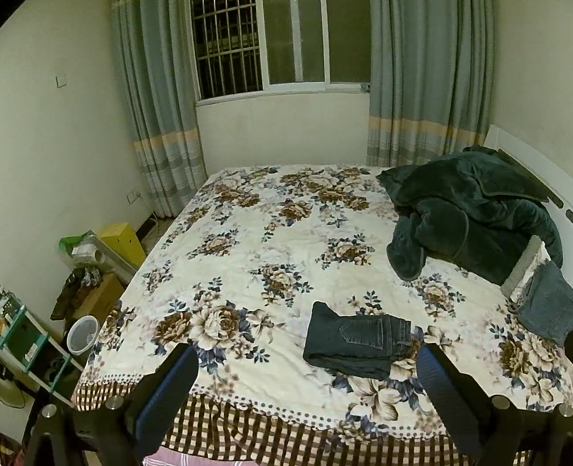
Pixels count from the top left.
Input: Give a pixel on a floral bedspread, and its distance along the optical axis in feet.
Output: [259, 249], 4.5 ft
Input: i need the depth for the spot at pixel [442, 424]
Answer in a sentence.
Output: I'd estimate 1.9 ft.
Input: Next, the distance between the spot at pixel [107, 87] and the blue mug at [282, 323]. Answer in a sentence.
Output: The camera can't see the blue mug from here.
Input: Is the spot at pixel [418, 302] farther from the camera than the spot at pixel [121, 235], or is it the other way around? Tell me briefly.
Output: Probably the spot at pixel [121, 235].
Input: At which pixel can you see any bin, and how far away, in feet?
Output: [81, 341], 4.4 ft
